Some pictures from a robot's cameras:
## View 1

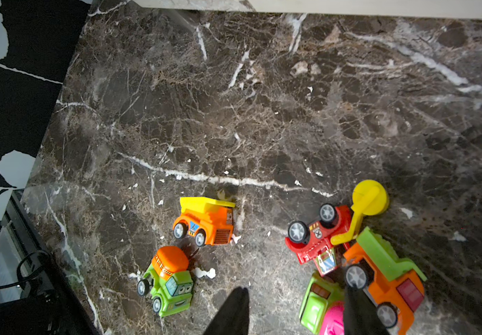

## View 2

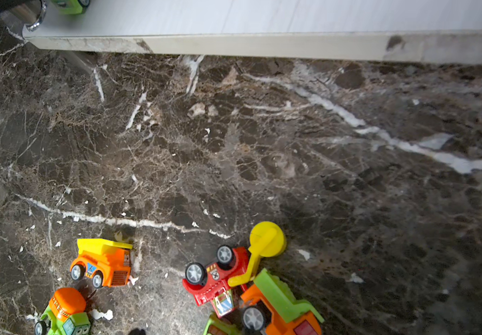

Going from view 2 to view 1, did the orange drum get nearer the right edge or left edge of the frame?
right edge
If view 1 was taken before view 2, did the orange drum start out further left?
no
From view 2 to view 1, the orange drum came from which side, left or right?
left
